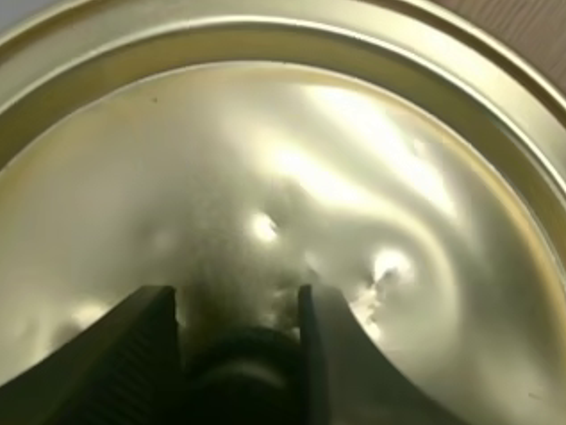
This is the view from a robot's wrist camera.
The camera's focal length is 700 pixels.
Input: What distance is point [84, 113] from the camera at? Roughly is fine.
Output: I'd estimate 146 mm.
Input: Give me the range from the camera to point [233, 288]. Roughly is fine.
Output: It's roughly 143 mm from the lens.
Input: What's the 3D distance point [233, 288] to point [109, 134]? Roughly is fine.
Output: About 41 mm apart.
Input: How far off is point [66, 50] from whoever took this picture? Roughly is fine.
Output: About 138 mm.
Input: Estimate how far from the lens point [109, 134] is. Roughly is fine.
Output: Somewhere near 145 mm.
Input: Distance of point [200, 181] from the lens? Roughly is fine.
Output: Approximately 143 mm.
Input: Guess how far point [425, 379] is from the lens. Roughly is fine.
Output: About 140 mm.
Input: What distance is point [31, 318] from the camera at? Roughly is fine.
Output: Point [31, 318] sits about 149 mm away.
